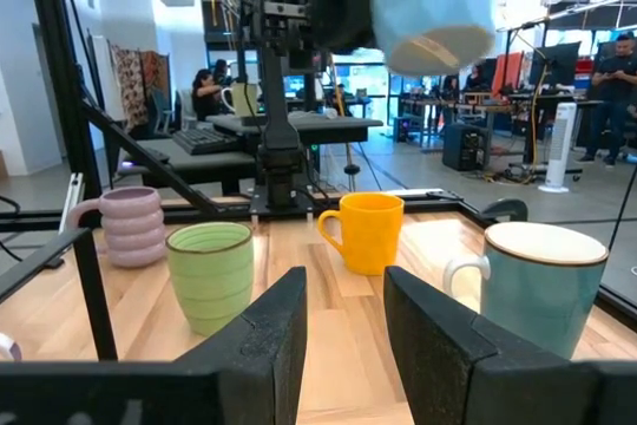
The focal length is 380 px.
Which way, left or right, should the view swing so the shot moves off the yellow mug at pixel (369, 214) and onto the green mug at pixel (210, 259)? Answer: Left
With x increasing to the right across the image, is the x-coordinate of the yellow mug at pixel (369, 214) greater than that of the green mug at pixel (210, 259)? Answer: Yes
